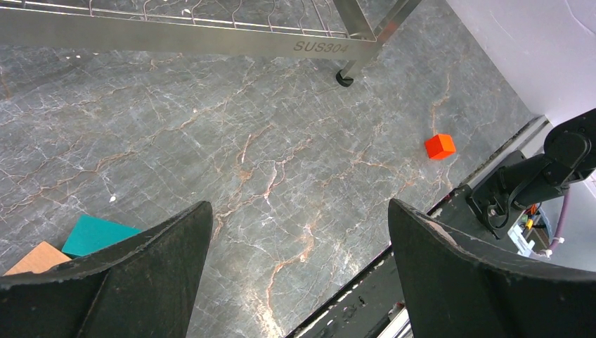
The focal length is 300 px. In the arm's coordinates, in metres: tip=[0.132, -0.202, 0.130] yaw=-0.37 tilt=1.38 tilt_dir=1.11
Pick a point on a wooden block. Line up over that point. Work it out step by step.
Wooden block: pixel (36, 260)
Going straight down, the gripper lands at: (234, 255)
Error right in the picture ~ -0.122 m
Error up in the picture ~ -0.018 m
Picture right, in the arm's axes = (cos(yaw), sin(yaw)) = (cos(-0.37), sin(-0.37)) = (0.932, -0.362)
Picture up, in the arm's axes = (-sin(yaw), cos(yaw)) = (0.362, 0.932)
Move = error right * picture right + error up * picture up = -0.122 * (0.932, -0.362) + (-0.018) * (0.362, 0.932) = (-0.120, 0.027) m
Target = tip + move = (0.132, -0.202) + (-0.120, 0.027) = (0.012, -0.175) m
Distance to move = sqrt((-0.120)**2 + 0.027**2) = 0.123 m
Lined up to begin with (within 0.02 m)? 0.123 >= 0.02, so no
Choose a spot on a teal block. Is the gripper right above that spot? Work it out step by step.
Teal block: pixel (98, 234)
Going straight down, the gripper lands at: (234, 255)
Error right in the picture ~ -0.095 m
Error up in the picture ~ 0.001 m
Picture right, in the arm's axes = (cos(yaw), sin(yaw)) = (cos(-0.37), sin(-0.37)) = (0.932, -0.362)
Picture up, in the arm's axes = (-sin(yaw), cos(yaw)) = (0.362, 0.932)
Move = error right * picture right + error up * picture up = -0.095 * (0.932, -0.362) + 0.001 * (0.362, 0.932) = (-0.088, 0.035) m
Target = tip + move = (0.132, -0.202) + (-0.088, 0.035) = (0.044, -0.167) m
Distance to move = sqrt((-0.088)**2 + 0.035**2) = 0.095 m
Lined up (within 0.02 m)? 0.095 >= 0.02, so no
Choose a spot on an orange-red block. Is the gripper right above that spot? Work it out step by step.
Orange-red block: pixel (439, 146)
Going straight down, the gripper lands at: (234, 255)
Error right in the picture ~ 0.250 m
Error up in the picture ~ 0.156 m
Picture right, in the arm's axes = (cos(yaw), sin(yaw)) = (cos(-0.37), sin(-0.37)) = (0.932, -0.362)
Picture up, in the arm's axes = (-sin(yaw), cos(yaw)) = (0.362, 0.932)
Move = error right * picture right + error up * picture up = 0.250 * (0.932, -0.362) + 0.156 * (0.362, 0.932) = (0.289, 0.055) m
Target = tip + move = (0.132, -0.202) + (0.289, 0.055) = (0.421, -0.147) m
Distance to move = sqrt(0.289**2 + 0.055**2) = 0.294 m
Lined up (within 0.02 m)? 0.294 >= 0.02, so no
